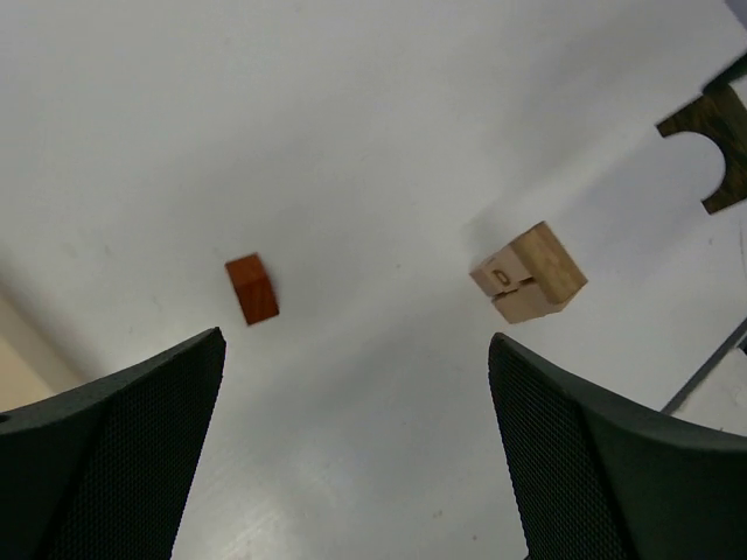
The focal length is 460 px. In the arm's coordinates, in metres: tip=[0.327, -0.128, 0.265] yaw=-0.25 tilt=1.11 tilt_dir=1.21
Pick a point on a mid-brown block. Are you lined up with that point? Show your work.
Mid-brown block: at (248, 273)
Where the gripper would land if lowered straight down: (303, 365)
Gap right in the image ≈ -0.051 m
Gap up in the image ≈ 0.073 m
Image right, in the arm's axes = (cos(yaw), sin(yaw)) = (cos(-0.25), sin(-0.25)) = (0.969, -0.247)
Image up, in the arm's axes = (-sin(yaw), cos(yaw)) = (0.247, 0.969)
Move = gap right × image right + gap up × image up = -0.051 × (0.969, -0.247) + 0.073 × (0.247, 0.969) = (-0.031, 0.083) m
Goal = tip + move = (0.327, -0.128) + (-0.031, 0.083) = (0.296, -0.045) m
Length of the move = √((-0.031)² + 0.083²) = 0.089 m
Lined up (within 0.02 m)? 0.089 ≥ 0.02, so no
